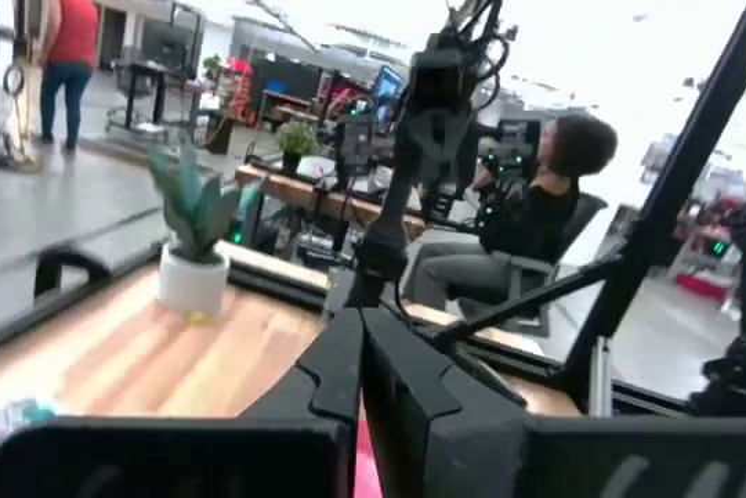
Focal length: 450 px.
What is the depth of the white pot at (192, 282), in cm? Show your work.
Actual size ≈ 9.8 cm
Opposite edges: (159, 275), (226, 286)
Size in the image = √((226 − 159)² + (286 − 275)²) = 68 px
Distance = focal length × actual size ÷ size in the image = 450 × 9.8 ÷ 68 = 64.9 cm
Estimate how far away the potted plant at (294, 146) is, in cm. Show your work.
Actual size ≈ 16.8 cm
Opposite edges: (281, 149), (317, 143)
Size in the image = √((317 − 281)² + (149 − 143)²) = 36 px
Distance = focal length × actual size ÷ size in the image = 450 × 16.8 ÷ 36 = 210.0 cm
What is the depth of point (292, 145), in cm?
203.8
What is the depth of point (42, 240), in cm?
264.8
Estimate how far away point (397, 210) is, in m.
0.710
